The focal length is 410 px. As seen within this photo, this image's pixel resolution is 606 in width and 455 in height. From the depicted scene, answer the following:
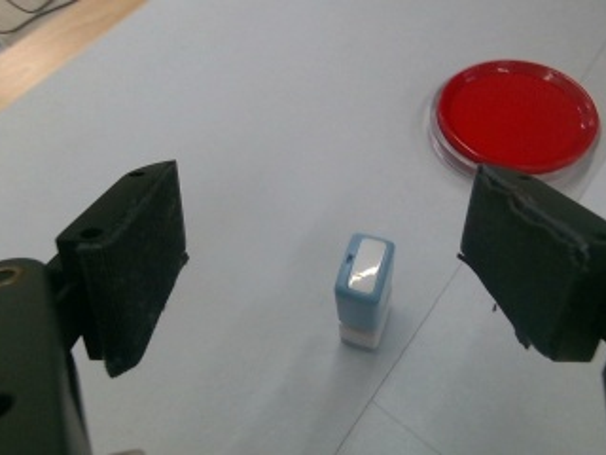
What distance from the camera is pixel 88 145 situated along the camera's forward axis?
0.247 m

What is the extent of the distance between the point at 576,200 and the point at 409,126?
0.293ft

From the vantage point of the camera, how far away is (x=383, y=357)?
16.9 cm

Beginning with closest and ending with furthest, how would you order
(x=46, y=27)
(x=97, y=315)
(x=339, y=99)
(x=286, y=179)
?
(x=97, y=315) < (x=286, y=179) < (x=339, y=99) < (x=46, y=27)

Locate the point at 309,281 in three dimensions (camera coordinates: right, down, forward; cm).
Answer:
(0.3, 2.5, 18.9)

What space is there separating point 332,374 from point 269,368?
2.6cm

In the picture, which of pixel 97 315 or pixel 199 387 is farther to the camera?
pixel 199 387

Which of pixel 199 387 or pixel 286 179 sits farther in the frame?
pixel 286 179

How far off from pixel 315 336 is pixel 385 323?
0.030 meters

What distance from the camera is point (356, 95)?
0.246 m

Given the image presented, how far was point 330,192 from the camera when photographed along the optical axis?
8.34 inches

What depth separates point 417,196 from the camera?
206 millimetres

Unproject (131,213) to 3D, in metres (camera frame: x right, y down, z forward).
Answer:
(-0.035, -0.003, 0.082)

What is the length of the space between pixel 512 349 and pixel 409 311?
0.042 m

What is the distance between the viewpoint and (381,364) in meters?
0.167

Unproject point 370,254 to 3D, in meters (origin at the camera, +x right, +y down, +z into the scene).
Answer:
(0.021, 0.009, 0.128)

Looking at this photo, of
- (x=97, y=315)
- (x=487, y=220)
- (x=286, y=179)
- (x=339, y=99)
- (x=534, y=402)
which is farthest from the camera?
(x=339, y=99)

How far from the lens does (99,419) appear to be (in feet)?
0.545

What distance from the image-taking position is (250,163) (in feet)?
0.745

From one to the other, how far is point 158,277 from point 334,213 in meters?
0.123

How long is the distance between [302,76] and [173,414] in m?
0.202

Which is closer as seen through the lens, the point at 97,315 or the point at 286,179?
the point at 97,315

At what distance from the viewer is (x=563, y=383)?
157mm
